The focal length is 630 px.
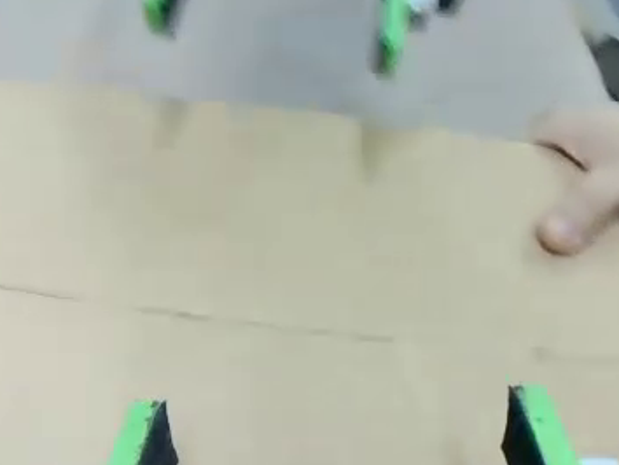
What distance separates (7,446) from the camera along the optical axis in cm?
19.1

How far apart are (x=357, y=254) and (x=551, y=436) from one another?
6.01 inches

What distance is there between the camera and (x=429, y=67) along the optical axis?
0.519 metres

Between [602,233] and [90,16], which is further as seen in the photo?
[90,16]

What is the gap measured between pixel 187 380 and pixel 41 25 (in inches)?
16.25

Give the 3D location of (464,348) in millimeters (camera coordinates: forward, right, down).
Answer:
(239, 60, 45)

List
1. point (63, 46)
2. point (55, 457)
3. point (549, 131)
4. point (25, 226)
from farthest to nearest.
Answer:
point (63, 46) > point (549, 131) > point (25, 226) > point (55, 457)

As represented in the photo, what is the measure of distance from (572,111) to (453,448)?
0.199 meters

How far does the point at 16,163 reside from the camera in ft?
0.870

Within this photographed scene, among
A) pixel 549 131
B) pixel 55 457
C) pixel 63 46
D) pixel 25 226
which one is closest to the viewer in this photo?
pixel 55 457

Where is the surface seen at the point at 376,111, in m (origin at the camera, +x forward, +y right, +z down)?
(0.474, 0.051, -0.092)

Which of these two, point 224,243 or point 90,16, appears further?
point 90,16

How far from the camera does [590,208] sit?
27.6 centimetres

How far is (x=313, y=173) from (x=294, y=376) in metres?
0.100

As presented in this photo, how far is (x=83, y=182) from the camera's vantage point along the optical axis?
0.265 metres

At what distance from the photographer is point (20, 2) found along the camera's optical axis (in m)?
0.520

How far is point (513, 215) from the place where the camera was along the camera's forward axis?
11.21 inches

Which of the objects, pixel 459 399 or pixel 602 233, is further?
pixel 602 233

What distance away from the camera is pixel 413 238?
269mm

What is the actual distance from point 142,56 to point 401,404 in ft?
1.222

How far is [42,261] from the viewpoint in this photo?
0.238m

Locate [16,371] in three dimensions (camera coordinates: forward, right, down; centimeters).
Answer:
(20.8, -10.6, 5.0)
